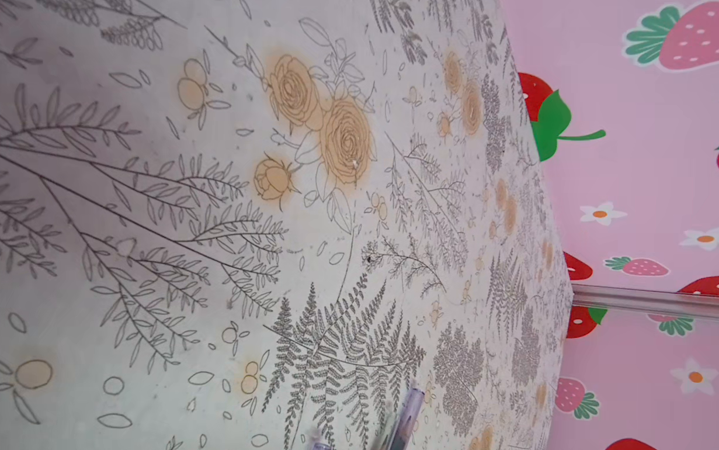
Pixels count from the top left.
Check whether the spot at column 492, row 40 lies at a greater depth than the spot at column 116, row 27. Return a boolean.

true

